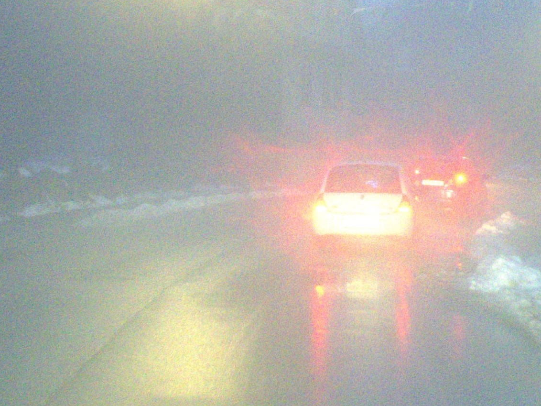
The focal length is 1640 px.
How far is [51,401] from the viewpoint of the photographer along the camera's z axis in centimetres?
975

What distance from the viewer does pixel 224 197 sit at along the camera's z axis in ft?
7.16

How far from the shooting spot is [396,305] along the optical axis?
2433 cm

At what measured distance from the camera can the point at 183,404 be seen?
9742mm

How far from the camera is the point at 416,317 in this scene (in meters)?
24.3

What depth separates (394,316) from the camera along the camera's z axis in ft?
79.7
